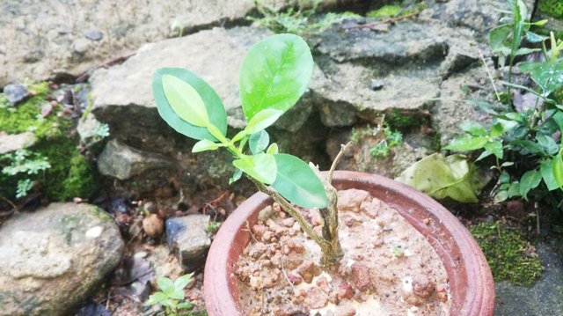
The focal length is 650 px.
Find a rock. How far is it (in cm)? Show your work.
Location: (127, 161)
Edges: (98, 159), (169, 163)
Size in the image = sqrt((169 - 98)^2 + (163 - 159)^2) = 71 px
Actual size ≈ 7.2 cm
Distance = focal length * actual size / size in the image = 650 * 7.2 / 71 = 65.9 cm
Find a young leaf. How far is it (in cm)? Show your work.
Location: (274, 74)
Edges: (244, 115), (302, 39)
Size in the image = sqrt((302 - 244)^2 + (115 - 39)^2) = 96 px
Actual size ≈ 5.9 cm
Distance = focal length * actual size / size in the image = 650 * 5.9 / 96 = 39.9 cm
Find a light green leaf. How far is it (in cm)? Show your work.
Location: (446, 178)
Edges: (403, 172), (486, 182)
Size in the image = sqrt((486 - 403)^2 + (182 - 172)^2) = 84 px
Actual size ≈ 7.6 cm
Distance = focal length * actual size / size in the image = 650 * 7.6 / 84 = 58.8 cm
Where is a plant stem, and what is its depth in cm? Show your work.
Location: (306, 227)
Edges: (249, 177), (339, 258)
Size in the image = sqrt((339 - 249)^2 + (258 - 177)^2) = 121 px
Actual size ≈ 8.8 cm
Distance = focal length * actual size / size in the image = 650 * 8.8 / 121 = 47.3 cm
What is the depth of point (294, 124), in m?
0.630
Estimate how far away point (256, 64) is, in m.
0.402
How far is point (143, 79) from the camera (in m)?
0.651
